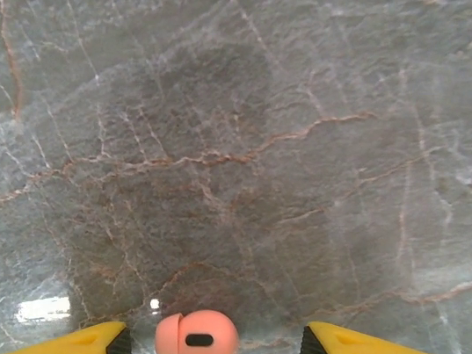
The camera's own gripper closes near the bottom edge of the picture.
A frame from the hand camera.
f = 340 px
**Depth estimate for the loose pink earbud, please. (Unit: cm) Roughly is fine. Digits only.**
9

